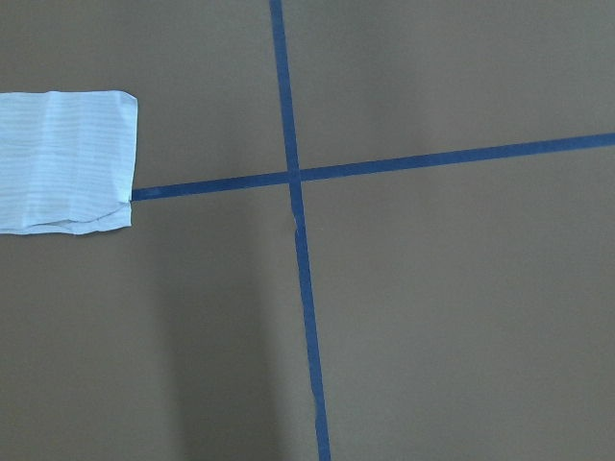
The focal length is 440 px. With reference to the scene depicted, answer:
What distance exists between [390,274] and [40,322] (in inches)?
11.94

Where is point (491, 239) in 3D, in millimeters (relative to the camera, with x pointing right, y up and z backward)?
(153, -9, -371)

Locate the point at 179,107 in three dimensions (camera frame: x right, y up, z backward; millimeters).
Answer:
(-111, 104, -380)

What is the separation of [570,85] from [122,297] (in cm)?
41.8

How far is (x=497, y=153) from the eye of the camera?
1.218 ft

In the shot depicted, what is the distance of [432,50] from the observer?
1.225 feet

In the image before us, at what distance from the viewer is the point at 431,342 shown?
372 mm

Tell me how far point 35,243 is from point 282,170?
8.82 inches

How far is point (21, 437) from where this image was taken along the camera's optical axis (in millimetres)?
383

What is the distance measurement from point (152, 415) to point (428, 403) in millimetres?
234

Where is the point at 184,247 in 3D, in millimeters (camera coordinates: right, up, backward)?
(-106, -16, -379)

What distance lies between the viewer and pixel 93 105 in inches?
15.01

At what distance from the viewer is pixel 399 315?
37.3cm

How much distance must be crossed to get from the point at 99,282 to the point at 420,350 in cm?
27.9

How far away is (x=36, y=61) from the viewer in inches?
15.15

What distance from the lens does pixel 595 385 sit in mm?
367

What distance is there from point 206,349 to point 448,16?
34.8 cm

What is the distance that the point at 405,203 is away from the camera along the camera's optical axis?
0.373 m
